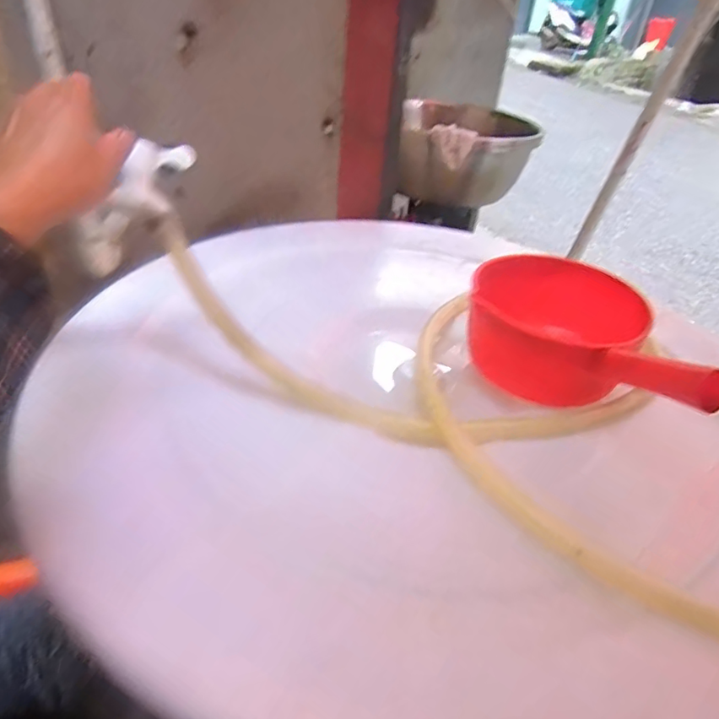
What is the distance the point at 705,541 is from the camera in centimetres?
42.9

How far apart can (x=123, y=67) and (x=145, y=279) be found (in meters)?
0.254

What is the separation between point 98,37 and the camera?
607mm

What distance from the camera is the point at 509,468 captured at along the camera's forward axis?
0.482m

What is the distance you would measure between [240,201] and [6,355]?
1.932ft

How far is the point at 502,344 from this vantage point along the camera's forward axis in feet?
1.821

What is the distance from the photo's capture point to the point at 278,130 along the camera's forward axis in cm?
77.6

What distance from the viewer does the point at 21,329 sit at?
11.08 inches

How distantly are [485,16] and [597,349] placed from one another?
973mm

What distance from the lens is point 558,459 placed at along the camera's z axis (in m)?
0.502

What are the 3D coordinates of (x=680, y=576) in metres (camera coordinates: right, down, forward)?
(0.246, 0.167, 0.407)

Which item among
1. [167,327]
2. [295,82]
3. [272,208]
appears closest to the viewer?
[167,327]

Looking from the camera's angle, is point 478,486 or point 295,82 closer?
point 478,486

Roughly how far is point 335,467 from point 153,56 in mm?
556

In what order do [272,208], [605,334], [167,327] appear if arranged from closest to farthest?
1. [605,334]
2. [167,327]
3. [272,208]

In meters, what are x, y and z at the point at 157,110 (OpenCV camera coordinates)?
(-0.262, -0.323, 0.687)

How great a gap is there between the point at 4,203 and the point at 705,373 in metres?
0.478

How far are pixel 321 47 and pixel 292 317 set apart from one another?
0.384m

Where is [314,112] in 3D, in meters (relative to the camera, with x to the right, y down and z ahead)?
(-0.066, -0.363, 0.781)

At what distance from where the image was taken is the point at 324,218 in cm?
87.4

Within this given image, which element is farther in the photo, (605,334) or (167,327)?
(167,327)

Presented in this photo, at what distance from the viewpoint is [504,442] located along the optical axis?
51.2cm

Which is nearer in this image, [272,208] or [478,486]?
[478,486]
